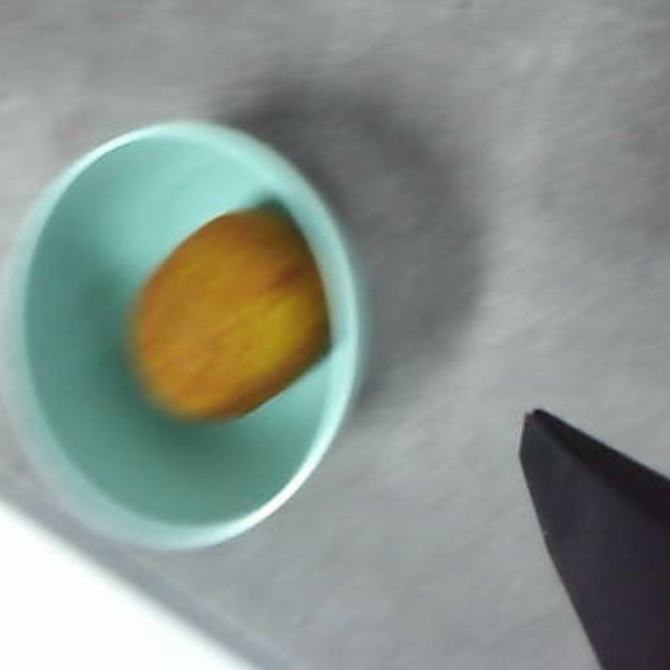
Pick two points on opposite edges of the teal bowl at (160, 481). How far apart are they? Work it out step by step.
True size ≈ 11.9 cm
Edges: (69, 168), (288, 497)
Size in pixels = √((288 - 69)² + (497 - 168)²) = 395 px
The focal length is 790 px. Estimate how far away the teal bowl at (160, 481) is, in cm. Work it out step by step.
Distance = focal length · true size / size in pixels = 790 · 11.9 / 395 = 23.8 cm
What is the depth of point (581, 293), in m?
0.228
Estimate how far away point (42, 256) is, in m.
0.258
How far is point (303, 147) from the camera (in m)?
0.270
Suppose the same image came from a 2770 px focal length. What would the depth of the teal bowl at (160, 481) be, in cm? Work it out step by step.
Distance = focal length · true size / size in pixels = 2770 · 11.9 / 395 = 83.5 cm
